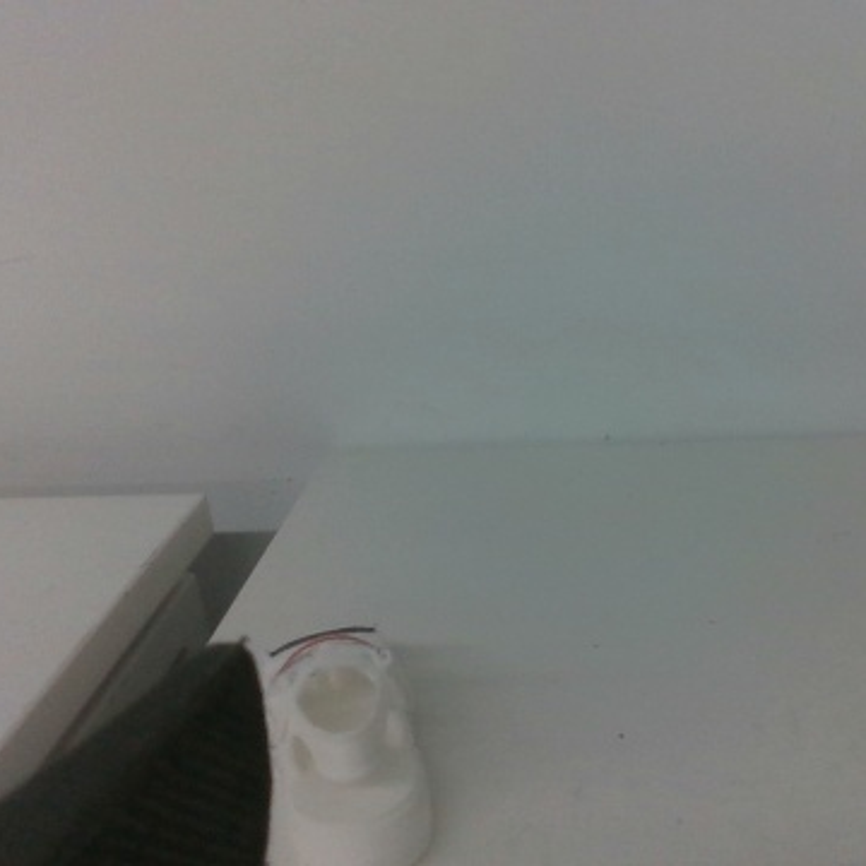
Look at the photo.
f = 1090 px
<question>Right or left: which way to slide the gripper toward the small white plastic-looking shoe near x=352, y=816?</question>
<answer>left</answer>
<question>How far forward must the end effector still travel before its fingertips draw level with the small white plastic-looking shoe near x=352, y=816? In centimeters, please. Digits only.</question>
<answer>17.4</answer>
